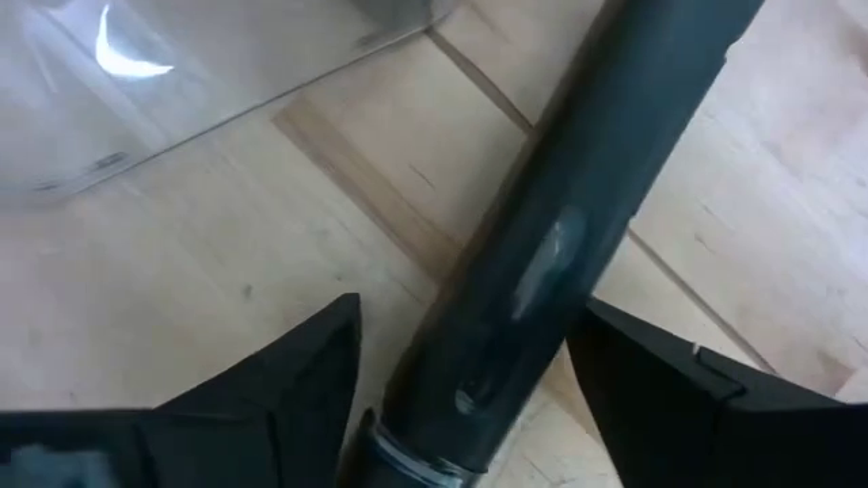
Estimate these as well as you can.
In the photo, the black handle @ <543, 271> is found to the right of the gripper.
